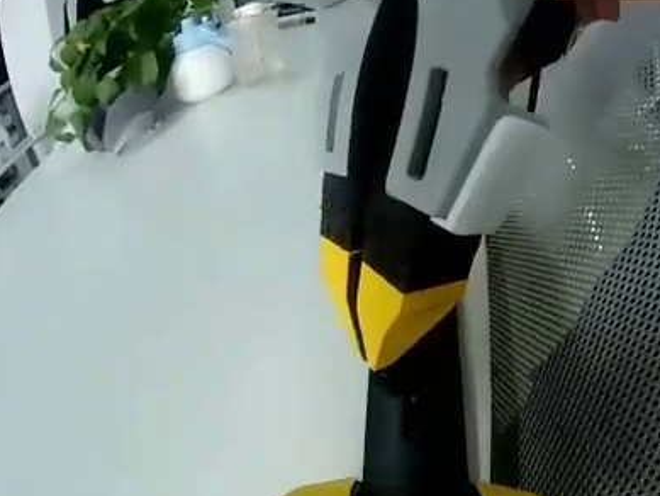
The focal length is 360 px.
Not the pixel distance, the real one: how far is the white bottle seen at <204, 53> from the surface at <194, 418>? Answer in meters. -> The distance is about 0.563 m.
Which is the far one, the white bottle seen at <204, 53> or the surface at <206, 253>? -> The white bottle seen at <204, 53> is deeper.
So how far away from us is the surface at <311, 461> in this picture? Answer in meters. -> I'd estimate 0.131 m.
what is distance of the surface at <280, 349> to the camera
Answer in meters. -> Estimated at 0.175 m.
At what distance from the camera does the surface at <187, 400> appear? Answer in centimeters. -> The depth is 16.4 cm.
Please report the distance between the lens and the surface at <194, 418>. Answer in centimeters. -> Somewhere near 15.6 cm.
